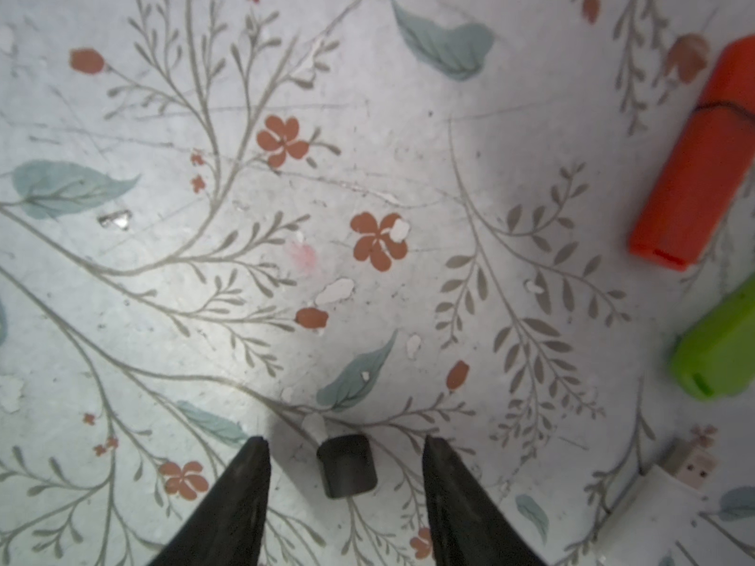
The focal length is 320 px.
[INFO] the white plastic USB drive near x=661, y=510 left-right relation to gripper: right
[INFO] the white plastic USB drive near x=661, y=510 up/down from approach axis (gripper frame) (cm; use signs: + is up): -2.5
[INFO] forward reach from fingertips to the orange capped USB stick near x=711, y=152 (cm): 2.7
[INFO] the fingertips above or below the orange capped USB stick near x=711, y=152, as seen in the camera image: below
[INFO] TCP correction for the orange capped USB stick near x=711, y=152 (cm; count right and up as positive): (+9.6, +7.8)
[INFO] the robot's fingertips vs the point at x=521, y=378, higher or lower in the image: lower
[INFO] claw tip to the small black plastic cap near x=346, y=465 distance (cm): 0.4
